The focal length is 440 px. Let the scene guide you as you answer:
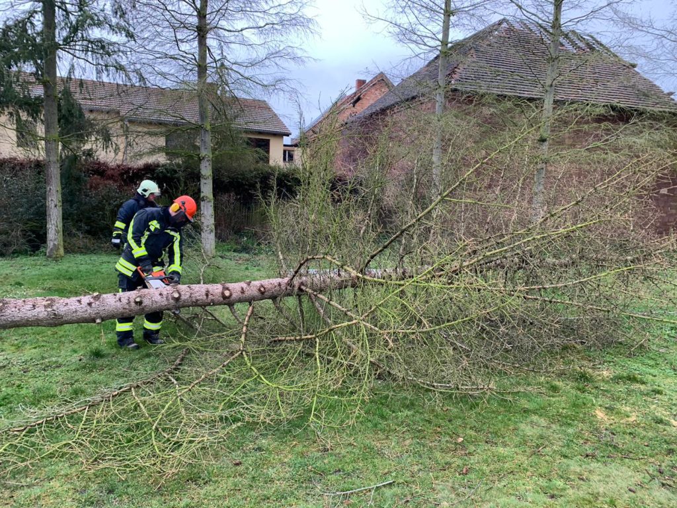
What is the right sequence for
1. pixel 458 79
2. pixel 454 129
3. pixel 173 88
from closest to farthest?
1. pixel 454 129
2. pixel 173 88
3. pixel 458 79

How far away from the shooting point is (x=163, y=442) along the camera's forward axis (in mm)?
2627

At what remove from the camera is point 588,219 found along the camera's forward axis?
132 inches

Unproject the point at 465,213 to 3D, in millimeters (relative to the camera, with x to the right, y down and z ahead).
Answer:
(1283, -412, 4453)

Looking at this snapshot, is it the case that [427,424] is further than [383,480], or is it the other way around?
[427,424]

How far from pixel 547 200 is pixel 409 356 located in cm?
249

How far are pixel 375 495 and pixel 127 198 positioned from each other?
1037 cm

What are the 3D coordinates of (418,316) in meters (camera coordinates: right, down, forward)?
(0.51, 0.40, 2.80)

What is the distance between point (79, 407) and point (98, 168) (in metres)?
9.80

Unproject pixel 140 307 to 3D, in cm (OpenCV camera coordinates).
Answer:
(-158, 43, 351)

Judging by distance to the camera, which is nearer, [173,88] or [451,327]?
[451,327]

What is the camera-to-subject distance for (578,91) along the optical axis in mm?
11625

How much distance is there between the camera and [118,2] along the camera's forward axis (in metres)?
8.38

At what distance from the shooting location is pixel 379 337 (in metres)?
3.05

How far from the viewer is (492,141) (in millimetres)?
4180

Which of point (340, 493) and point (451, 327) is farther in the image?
point (451, 327)

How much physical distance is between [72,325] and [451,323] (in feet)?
14.1

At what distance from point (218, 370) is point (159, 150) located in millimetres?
7075

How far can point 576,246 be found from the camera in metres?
4.11

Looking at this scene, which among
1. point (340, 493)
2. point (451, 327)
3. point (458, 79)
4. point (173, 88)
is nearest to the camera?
point (340, 493)

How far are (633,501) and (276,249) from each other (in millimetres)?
3154

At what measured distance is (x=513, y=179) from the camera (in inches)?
234

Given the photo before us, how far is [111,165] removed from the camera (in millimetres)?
11195
